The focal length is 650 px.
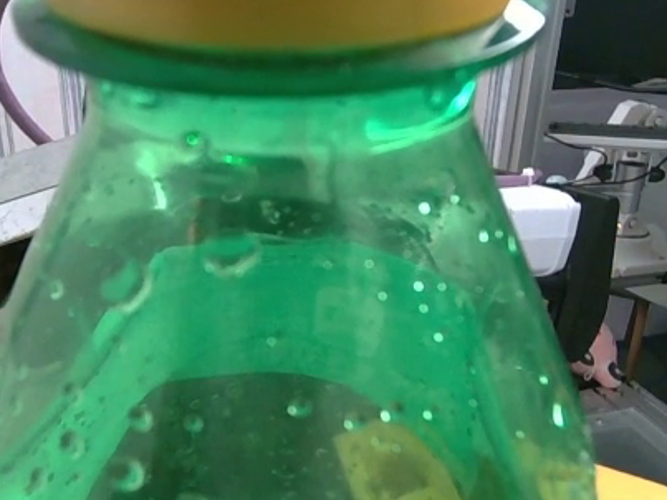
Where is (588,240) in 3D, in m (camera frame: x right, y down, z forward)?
(0.165, -0.006, 0.440)

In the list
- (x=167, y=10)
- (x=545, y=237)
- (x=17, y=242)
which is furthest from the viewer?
(x=545, y=237)

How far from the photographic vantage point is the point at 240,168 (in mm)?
61

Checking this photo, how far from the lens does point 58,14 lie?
0.188ft

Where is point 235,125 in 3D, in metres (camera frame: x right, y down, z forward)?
(-0.009, -0.012, 0.059)

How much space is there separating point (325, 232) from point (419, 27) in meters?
0.02

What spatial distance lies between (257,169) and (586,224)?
1.356ft

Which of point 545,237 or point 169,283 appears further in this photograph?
point 545,237

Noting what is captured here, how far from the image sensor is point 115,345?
0.193ft

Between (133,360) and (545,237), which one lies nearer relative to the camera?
(133,360)

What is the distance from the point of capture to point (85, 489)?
54 millimetres

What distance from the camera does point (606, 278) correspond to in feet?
1.54

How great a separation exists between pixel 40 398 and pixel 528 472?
0.05 m

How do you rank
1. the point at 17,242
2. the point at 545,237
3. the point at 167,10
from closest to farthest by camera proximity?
1. the point at 167,10
2. the point at 17,242
3. the point at 545,237

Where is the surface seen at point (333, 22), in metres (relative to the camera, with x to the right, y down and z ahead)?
(0.000, -0.019, 0.053)

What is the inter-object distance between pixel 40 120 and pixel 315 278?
60.6 cm

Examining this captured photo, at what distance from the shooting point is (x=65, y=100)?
1.922 feet

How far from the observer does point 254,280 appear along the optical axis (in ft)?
0.20

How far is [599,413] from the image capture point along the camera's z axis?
0.93 m

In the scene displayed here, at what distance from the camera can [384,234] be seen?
0.208ft

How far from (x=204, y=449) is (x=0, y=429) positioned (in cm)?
2.1

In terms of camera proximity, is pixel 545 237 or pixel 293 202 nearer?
pixel 293 202
